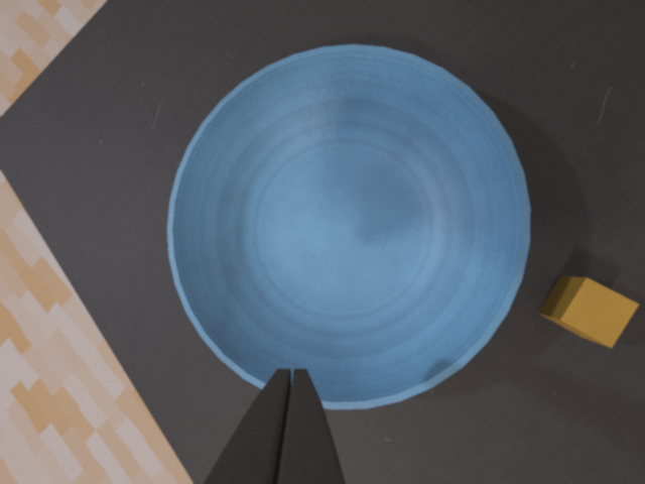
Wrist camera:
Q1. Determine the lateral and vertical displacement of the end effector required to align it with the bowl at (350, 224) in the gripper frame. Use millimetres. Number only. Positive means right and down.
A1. 23, -29

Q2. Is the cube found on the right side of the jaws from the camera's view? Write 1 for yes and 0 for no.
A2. 1

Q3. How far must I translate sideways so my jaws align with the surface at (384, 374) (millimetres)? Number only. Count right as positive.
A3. 36

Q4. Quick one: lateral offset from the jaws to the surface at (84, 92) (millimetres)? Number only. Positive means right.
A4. -159

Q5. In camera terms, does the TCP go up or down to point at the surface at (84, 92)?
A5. up

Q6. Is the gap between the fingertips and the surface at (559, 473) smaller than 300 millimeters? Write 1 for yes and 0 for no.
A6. 1

